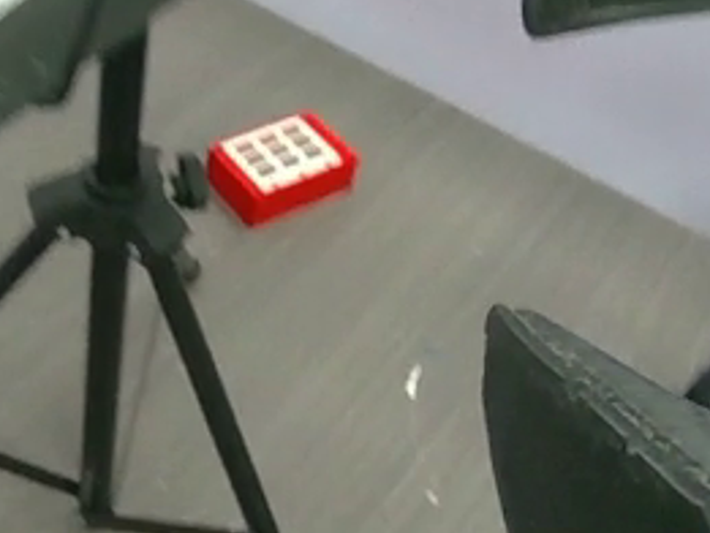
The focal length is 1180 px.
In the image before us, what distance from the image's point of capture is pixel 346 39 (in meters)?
1.052

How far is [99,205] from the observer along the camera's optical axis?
475mm

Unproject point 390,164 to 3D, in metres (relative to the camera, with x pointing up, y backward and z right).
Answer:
(0.083, -0.946, 0.025)

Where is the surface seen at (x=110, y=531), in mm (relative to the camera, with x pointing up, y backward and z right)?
(-151, -672, -142)

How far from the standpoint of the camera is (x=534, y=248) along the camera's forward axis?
35.84 inches

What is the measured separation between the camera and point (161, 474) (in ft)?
2.315

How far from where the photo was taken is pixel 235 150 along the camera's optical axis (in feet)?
2.862

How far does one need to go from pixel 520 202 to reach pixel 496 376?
81.0 centimetres

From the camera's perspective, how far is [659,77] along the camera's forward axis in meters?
0.935

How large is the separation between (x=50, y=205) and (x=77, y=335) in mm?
301

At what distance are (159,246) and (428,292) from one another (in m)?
0.398

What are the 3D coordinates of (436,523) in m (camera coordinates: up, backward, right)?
(-0.152, -0.723, 0.046)

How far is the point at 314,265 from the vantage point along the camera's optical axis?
33.53 inches

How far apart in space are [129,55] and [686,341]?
0.555 metres

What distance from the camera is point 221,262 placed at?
83.6cm

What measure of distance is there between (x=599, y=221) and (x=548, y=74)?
0.130m

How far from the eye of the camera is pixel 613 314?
87.7cm
